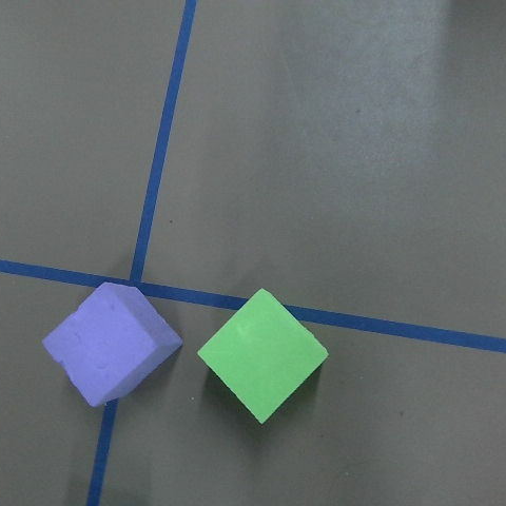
Let's figure out how wide the green cube at (261, 353) is. [cm] Tell me briefly. Answer: To fit around the green cube at (261, 353), the fingers should spread 6.0 cm.
Report the point-to-point distance between the purple cube at (114, 339) and the green cube at (261, 353). [cm] Tell me briefly. Answer: The distance from the purple cube at (114, 339) to the green cube at (261, 353) is 10.0 cm.
what is distance of the green cube at (261, 353) to the camera
[cm] Tell me briefly. Answer: The z-distance from the camera to the green cube at (261, 353) is 30.8 cm.
